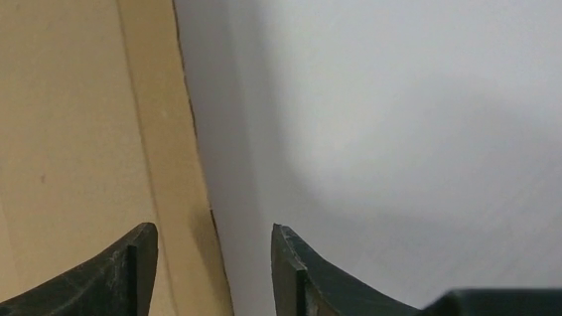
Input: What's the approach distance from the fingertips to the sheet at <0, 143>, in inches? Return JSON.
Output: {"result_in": 3.0}
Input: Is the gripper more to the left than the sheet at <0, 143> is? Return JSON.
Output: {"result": false}
